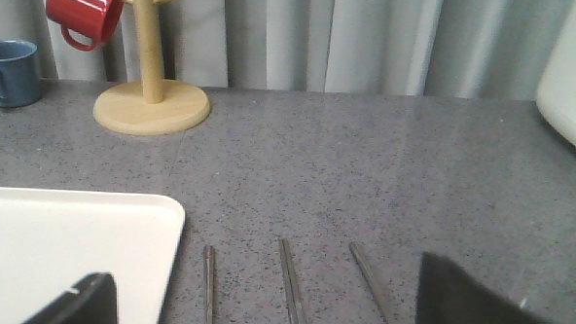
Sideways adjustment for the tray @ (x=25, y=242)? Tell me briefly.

From here, 20.8cm to the left.

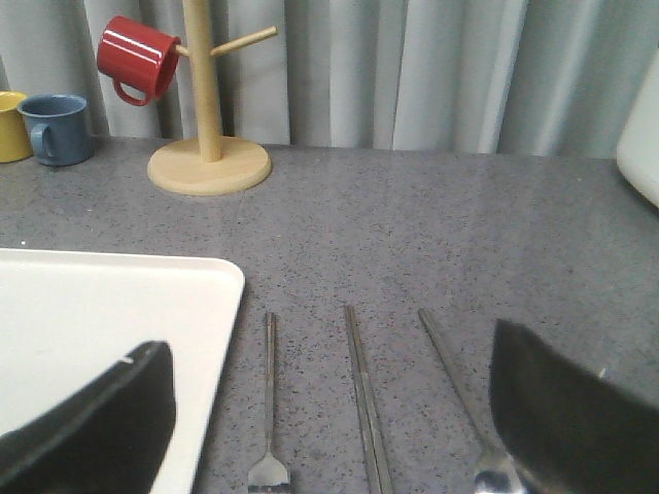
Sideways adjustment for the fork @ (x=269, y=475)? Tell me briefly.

From here, 3.7cm to the left.

